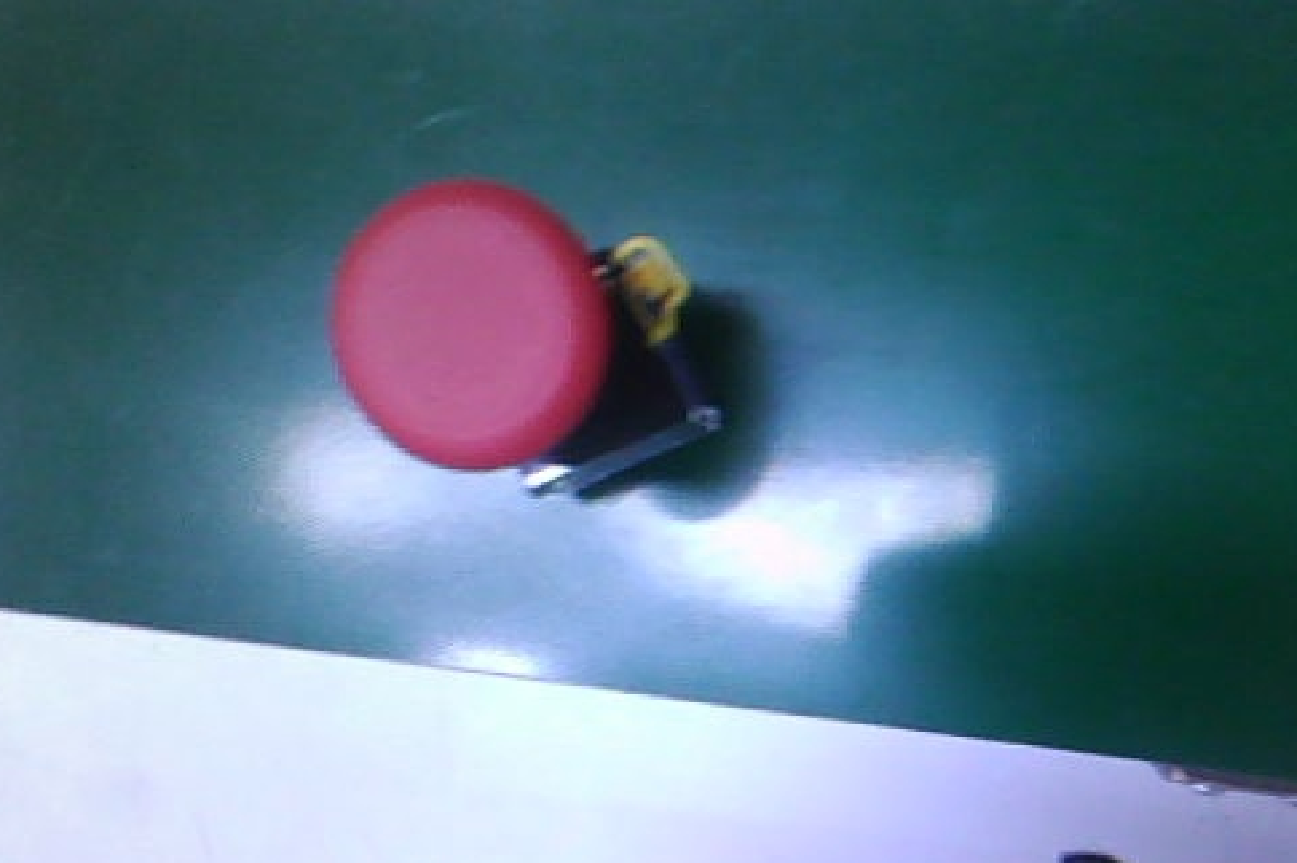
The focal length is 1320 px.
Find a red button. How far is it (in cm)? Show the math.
Location: (470, 317)
Opposite edges: (369, 222), (574, 427)
Size in the image = sqrt((574 - 369)^2 + (427 - 222)^2) = 290 px
Actual size ≈ 3.7 cm
Depth = focal length * actual size / size in the image = 1320 * 3.7 / 290 = 16.8 cm
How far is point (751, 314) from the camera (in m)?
0.237
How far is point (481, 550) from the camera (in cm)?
24.9
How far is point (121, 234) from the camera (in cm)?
25.8
